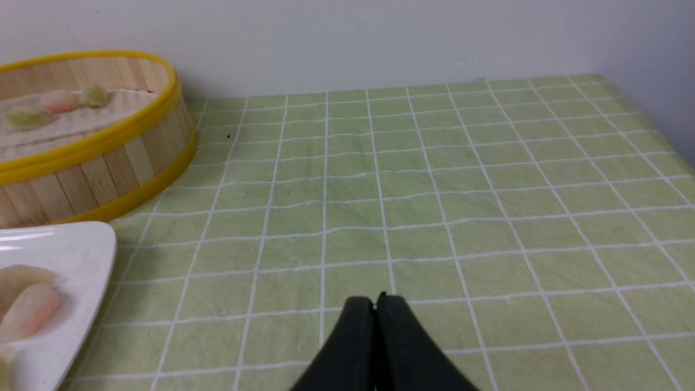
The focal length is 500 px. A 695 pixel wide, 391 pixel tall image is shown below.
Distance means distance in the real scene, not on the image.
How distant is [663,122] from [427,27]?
0.328 metres

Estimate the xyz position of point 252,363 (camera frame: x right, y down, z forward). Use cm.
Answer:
(-5.5, 9.8, 29.2)

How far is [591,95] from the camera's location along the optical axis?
0.545 meters

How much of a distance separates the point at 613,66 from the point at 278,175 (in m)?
0.417

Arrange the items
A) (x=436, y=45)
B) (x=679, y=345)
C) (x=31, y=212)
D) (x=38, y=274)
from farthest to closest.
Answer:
1. (x=436, y=45)
2. (x=31, y=212)
3. (x=38, y=274)
4. (x=679, y=345)

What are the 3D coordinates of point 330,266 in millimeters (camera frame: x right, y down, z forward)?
(-12, 50, 353)

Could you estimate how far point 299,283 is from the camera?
34.2 cm

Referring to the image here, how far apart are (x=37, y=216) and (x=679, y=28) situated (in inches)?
26.22

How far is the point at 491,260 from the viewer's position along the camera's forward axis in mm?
346

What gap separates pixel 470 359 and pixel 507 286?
6.5 centimetres

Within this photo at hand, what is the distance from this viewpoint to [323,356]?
0.286ft

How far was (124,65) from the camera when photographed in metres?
0.565

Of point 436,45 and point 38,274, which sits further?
point 436,45

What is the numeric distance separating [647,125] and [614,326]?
0.906 feet

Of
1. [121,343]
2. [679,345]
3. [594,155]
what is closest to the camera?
[679,345]

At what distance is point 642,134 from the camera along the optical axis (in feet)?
1.547

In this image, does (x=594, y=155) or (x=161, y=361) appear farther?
(x=594, y=155)

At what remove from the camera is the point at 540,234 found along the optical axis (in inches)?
14.37

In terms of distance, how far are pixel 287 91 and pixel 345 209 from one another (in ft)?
0.819

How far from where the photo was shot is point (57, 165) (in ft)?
1.243

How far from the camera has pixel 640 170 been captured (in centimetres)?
42.3

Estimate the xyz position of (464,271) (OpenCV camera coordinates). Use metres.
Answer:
(0.080, 0.052, 0.339)

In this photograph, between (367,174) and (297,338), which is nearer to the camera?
(297,338)
